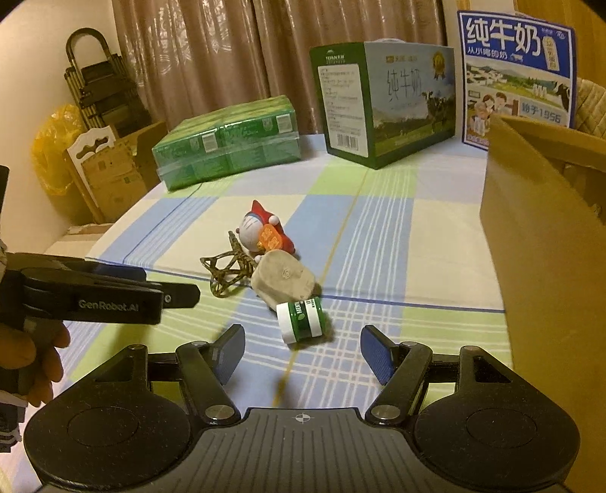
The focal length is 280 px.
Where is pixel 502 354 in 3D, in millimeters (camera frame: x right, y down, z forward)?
(149, 69, 166)

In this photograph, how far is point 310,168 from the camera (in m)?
0.454

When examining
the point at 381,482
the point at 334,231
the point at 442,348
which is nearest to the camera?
the point at 381,482

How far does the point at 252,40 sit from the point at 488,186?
1.397m

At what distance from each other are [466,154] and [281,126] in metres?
0.336

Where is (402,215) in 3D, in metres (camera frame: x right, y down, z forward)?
(0.117, -0.055, 0.316)

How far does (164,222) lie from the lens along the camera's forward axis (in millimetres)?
406

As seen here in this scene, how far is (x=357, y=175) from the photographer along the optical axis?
411mm

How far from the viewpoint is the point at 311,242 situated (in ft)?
0.999

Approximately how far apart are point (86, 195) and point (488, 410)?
1554 millimetres

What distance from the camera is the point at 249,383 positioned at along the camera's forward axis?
0.192 m

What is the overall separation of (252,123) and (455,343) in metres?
0.431

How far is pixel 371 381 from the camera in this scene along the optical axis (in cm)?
17.8

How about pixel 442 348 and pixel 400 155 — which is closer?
pixel 442 348

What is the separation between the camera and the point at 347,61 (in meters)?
0.331

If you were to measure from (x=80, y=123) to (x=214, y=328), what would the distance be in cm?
160.4

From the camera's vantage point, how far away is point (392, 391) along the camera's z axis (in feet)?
0.214

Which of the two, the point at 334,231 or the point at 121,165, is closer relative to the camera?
the point at 334,231

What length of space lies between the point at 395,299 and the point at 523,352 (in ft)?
0.380

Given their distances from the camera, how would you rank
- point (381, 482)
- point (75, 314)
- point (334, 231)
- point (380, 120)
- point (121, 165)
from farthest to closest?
1. point (121, 165)
2. point (380, 120)
3. point (334, 231)
4. point (75, 314)
5. point (381, 482)

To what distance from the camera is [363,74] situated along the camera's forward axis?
1.064 feet

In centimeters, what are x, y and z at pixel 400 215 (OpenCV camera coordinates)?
(11.4, -5.3, 31.5)
